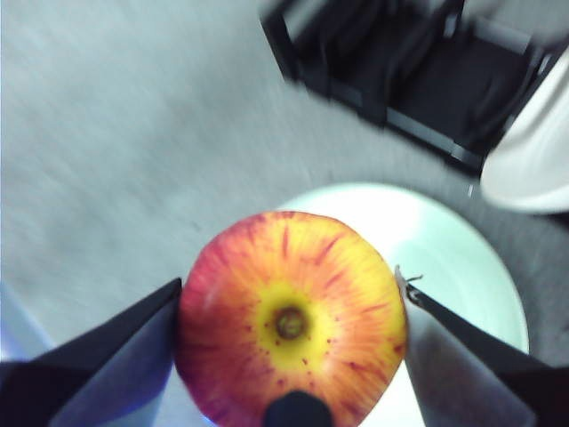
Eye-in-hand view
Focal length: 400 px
### How far does pixel <468, 278> lie from the point of view of this shot? A rough figure will do. Reply in plain English.
Maybe 11 inches.

### Can you measure pixel <29, 303> to pixel <489, 67>? A rough figure will do. Reply in plain English.
It's about 17 inches.

### From where this photo was taken, how far away is pixel <29, 303>? A rough figure will do. Reply in plain English.
Depth: 14 inches.

